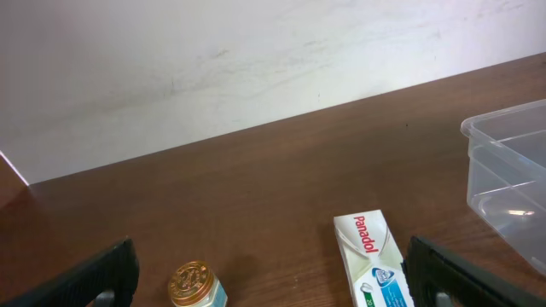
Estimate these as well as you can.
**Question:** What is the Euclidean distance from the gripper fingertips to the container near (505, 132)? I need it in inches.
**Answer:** 11.9 in

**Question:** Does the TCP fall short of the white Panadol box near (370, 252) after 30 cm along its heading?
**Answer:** no

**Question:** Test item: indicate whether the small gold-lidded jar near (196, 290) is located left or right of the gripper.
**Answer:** left

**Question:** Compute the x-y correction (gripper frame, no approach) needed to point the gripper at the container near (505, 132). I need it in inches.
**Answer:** right: 9.2 in / down: 1.2 in

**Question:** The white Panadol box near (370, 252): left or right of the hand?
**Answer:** right

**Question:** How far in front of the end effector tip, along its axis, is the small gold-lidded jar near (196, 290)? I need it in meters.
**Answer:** 0.086 m

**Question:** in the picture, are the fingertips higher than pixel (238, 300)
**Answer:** yes

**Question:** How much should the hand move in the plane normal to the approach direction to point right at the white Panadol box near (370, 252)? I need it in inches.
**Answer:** right: 3.5 in / down: 4.6 in

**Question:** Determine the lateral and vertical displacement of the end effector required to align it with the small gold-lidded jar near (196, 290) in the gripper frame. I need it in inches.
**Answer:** left: 2.5 in / down: 5.2 in

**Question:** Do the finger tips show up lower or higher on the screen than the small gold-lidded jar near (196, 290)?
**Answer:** higher

